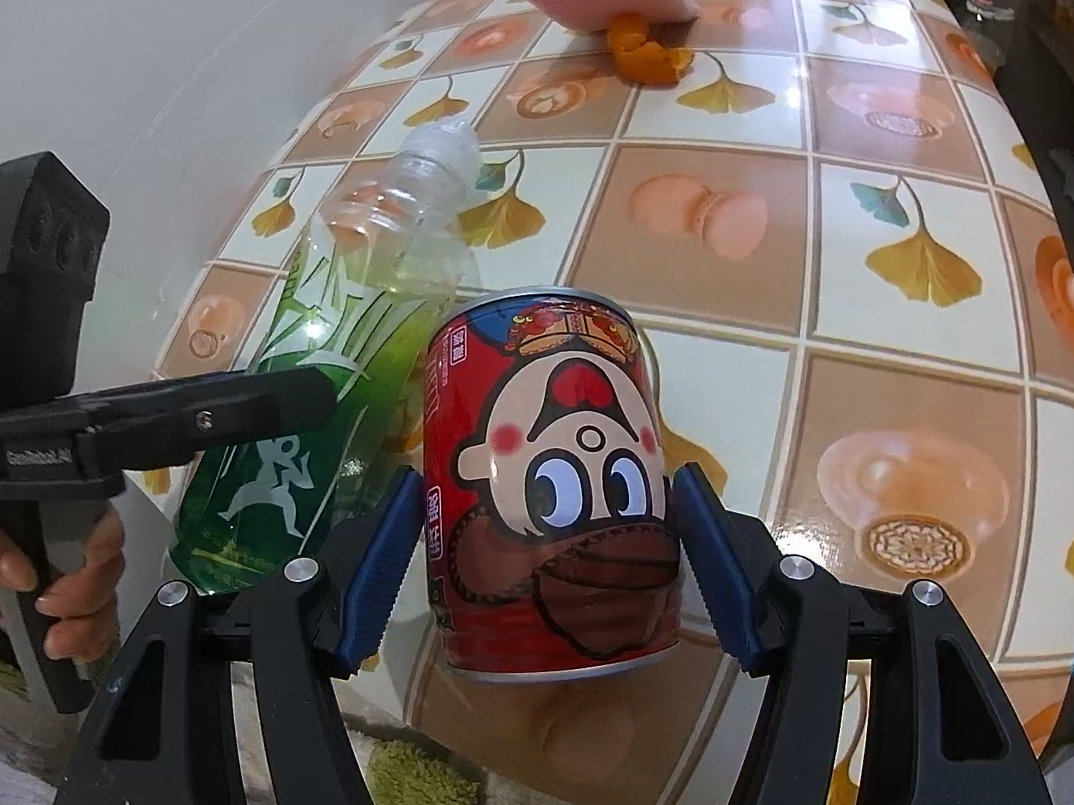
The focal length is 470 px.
Test: the red can width greater than 0.1 metres? Answer yes or no.
Answer:
no
how far the green bottle at [371, 283] from the red can at [551, 545]
Report lengths in m.
Answer:
Looks like 0.10 metres.
Estimate depth: the green bottle. Report lengths in m.
Answer:
Estimated at 0.15 metres.
